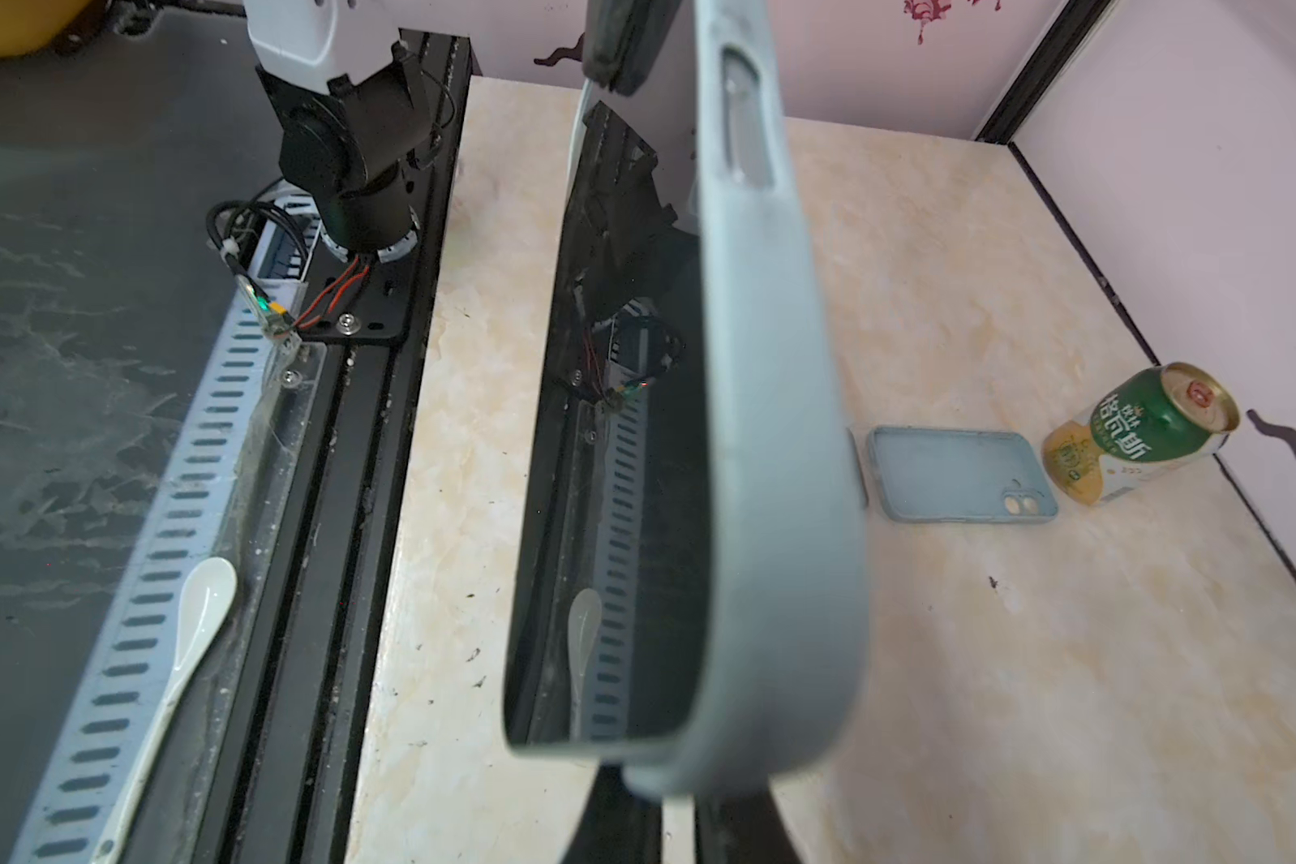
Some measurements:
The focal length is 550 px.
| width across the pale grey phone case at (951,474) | 76 mm |
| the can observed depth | 372 mm |
